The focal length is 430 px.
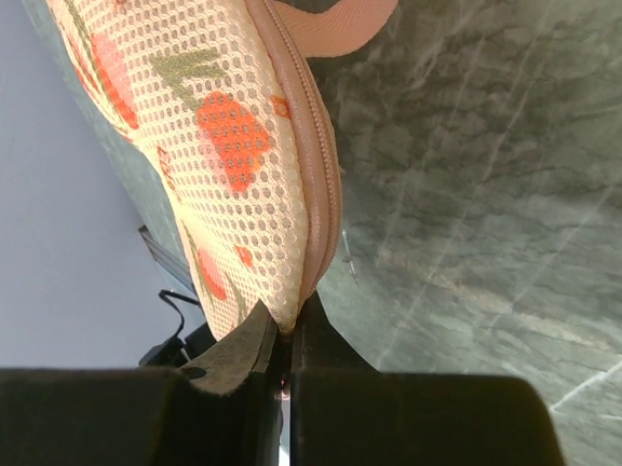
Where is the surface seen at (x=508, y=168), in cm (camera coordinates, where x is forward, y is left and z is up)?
(14.4, -6.7, 2.2)

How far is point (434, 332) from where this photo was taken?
0.232 meters

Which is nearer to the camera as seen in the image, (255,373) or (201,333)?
(255,373)

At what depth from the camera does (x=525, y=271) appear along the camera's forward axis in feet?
0.533

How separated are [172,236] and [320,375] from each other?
1.909 ft

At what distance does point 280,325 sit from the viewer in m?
0.105

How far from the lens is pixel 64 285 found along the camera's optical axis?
0.679 meters

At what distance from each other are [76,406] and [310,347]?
6.0cm

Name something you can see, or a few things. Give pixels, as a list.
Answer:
- pink zip (326,166)

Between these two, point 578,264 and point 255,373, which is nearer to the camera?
point 255,373

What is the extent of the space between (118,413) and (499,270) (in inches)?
6.61

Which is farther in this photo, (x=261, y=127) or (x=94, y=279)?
(x=94, y=279)

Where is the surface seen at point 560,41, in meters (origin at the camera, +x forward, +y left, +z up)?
(0.112, -0.066, 0.051)

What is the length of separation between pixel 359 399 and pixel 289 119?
0.075 metres

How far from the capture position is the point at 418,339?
0.817ft

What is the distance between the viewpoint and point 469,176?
0.518 ft

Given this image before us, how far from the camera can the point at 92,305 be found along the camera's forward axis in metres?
0.721

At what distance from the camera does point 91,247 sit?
0.689 metres
